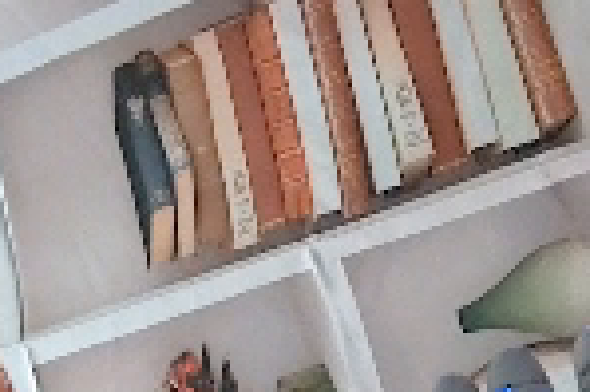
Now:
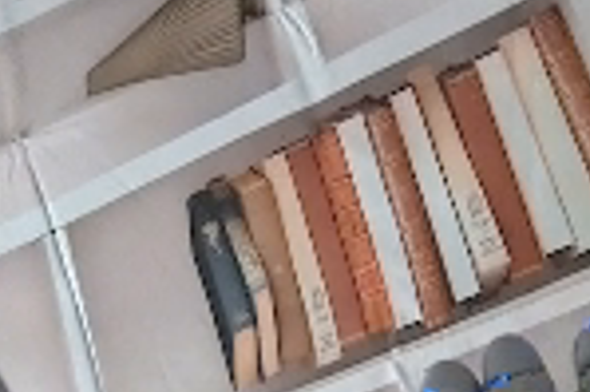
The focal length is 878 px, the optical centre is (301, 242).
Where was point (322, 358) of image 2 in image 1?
[239, 242]
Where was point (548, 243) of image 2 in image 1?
[473, 139]
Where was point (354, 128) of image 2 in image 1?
[287, 8]
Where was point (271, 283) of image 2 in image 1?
[193, 163]
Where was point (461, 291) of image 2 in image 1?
[383, 181]
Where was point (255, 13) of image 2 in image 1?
out of view
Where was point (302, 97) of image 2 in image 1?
out of view
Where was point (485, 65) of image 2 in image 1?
out of view
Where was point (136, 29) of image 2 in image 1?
out of view
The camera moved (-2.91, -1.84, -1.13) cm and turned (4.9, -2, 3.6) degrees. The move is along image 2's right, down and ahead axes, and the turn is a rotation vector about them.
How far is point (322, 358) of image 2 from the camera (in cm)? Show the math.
Match in image 1: (239, 242)
Lens distortion: small, but non-square pixels can throw off triangulation
Depth ~ 51.0 cm
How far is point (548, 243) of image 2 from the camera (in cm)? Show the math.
Match in image 1: (473, 139)
Lens distortion: small, but non-square pixels can throw off triangulation
Depth ~ 47.8 cm
